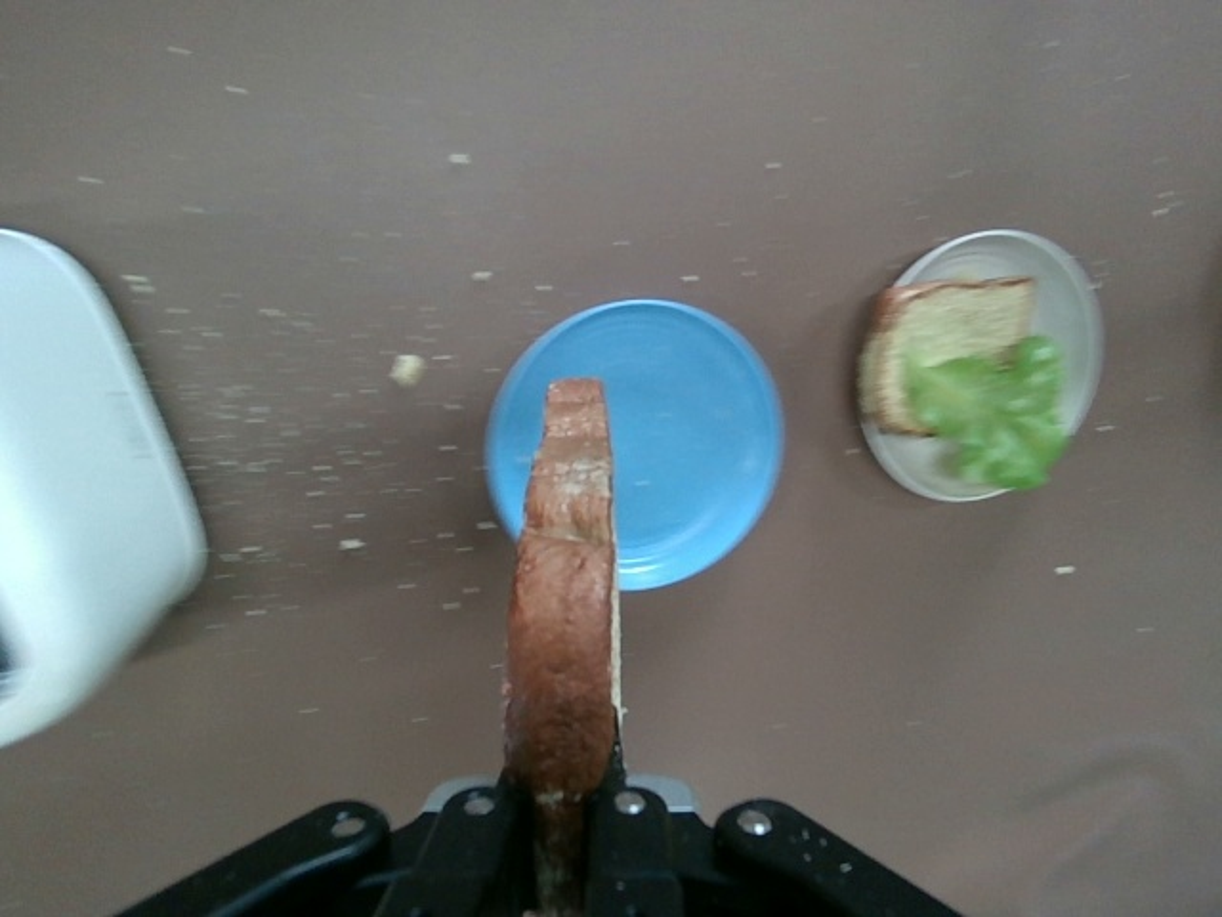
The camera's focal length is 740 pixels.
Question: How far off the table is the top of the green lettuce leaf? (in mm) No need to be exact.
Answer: It reaches 58 millimetres.

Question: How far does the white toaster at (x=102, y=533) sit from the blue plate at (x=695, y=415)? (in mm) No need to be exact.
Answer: They're about 347 millimetres apart.

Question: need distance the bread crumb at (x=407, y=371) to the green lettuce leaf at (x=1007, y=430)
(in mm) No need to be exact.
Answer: Straight line: 414 millimetres.

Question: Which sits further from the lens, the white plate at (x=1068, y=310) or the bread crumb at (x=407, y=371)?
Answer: The white plate is deeper.

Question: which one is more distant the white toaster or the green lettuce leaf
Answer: The green lettuce leaf, it's more distant.

